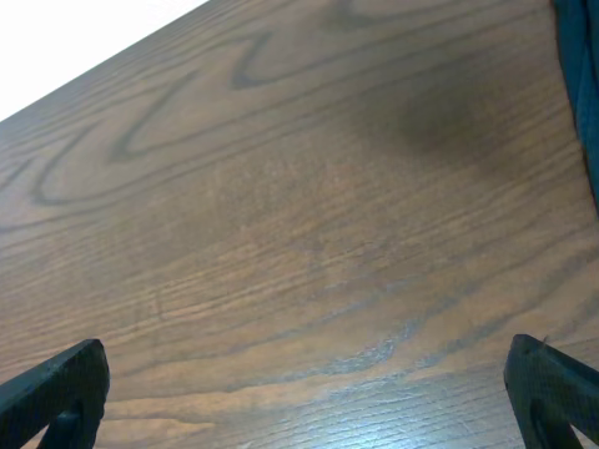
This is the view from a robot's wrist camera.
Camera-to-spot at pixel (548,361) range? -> 79 millimeters
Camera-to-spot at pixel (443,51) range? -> 277 millimeters
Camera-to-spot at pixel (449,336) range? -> 245 millimeters
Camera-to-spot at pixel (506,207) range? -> 246 millimeters
